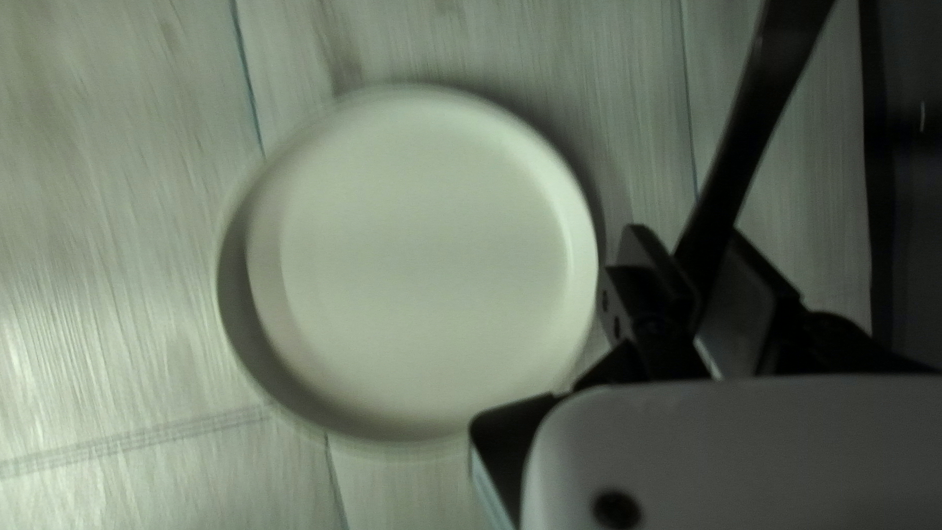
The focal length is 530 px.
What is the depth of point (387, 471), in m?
0.38
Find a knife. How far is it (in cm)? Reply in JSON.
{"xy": [756, 127], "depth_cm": 11.2}
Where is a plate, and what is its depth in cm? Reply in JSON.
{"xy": [421, 265], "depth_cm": 36.4}
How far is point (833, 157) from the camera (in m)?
0.43
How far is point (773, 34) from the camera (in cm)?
10.1
